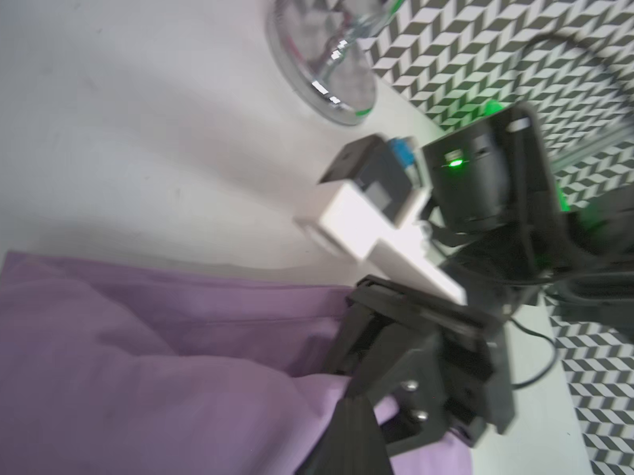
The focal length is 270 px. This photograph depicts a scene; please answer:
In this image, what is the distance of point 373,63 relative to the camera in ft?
1.443

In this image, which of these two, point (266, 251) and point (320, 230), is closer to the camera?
point (320, 230)

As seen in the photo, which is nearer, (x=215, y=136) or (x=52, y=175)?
(x=52, y=175)

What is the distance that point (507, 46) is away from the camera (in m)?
0.426

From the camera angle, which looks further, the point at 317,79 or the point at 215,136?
the point at 317,79

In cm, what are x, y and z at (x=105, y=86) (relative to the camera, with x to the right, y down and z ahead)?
(-14.0, -9.4, 19.2)

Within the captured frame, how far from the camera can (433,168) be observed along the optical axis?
17.5cm

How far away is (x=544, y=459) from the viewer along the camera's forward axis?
1.286 ft

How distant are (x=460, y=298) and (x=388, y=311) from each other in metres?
0.039

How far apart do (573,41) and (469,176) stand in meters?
0.498

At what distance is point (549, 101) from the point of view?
0.532 meters

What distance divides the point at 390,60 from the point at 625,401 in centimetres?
80.4

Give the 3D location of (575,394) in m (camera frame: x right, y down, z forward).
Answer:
(0.605, 0.343, 0.568)

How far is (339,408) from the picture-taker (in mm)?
81

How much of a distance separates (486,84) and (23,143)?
0.620 m

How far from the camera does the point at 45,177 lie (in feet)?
0.514

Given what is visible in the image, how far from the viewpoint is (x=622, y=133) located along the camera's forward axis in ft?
1.959
